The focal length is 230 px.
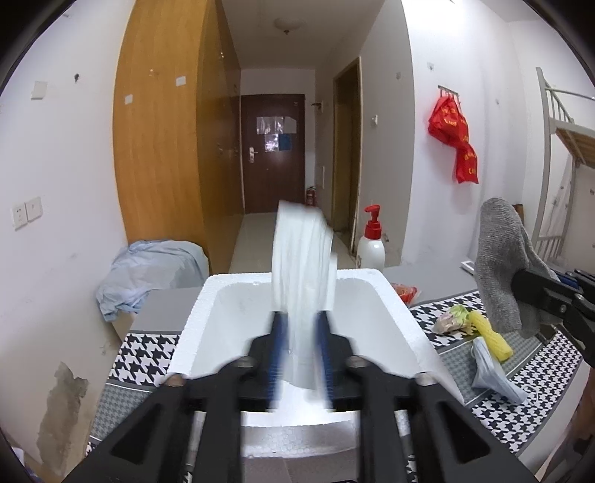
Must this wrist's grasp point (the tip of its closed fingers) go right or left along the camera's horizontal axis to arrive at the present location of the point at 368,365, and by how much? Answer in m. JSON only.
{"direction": "right", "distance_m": 0.026}

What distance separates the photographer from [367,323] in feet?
0.677

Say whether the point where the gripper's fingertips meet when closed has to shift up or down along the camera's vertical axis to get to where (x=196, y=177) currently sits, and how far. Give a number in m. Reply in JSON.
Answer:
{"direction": "up", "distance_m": 0.497}

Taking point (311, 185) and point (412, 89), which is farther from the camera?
point (311, 185)

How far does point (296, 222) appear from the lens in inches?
4.85

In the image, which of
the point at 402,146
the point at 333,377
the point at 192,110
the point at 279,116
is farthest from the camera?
the point at 279,116

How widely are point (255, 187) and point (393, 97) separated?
9.167 ft

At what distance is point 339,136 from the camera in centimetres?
243.9

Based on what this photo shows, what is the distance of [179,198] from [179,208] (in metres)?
0.062

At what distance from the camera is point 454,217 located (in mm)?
1404

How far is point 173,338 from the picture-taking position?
34.3 cm

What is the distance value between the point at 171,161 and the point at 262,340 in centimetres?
135.7

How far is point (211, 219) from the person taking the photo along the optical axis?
1.491m

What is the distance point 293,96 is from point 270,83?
445 mm

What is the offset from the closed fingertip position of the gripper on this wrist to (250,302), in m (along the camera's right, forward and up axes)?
(-0.050, 0.095, -0.010)

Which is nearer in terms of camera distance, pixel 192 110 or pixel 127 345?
pixel 127 345

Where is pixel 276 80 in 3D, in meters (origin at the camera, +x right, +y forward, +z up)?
(-0.369, 2.895, 2.912)

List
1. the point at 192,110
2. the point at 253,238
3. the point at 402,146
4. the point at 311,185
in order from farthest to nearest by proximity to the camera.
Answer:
the point at 311,185, the point at 253,238, the point at 402,146, the point at 192,110

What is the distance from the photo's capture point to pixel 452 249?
1.532 m

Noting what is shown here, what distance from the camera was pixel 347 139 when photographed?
2.448m

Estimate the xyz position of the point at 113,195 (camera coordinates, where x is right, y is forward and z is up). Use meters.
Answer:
(-1.146, 1.027, 0.389)

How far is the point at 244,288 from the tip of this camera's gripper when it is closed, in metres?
0.103

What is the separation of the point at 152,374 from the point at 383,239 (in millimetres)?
1727

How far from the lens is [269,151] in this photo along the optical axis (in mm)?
3423

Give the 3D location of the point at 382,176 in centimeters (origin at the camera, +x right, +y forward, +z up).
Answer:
(63.8, 160.2, 63.1)

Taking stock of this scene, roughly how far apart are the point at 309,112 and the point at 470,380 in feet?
12.946

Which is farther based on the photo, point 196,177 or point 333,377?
point 196,177
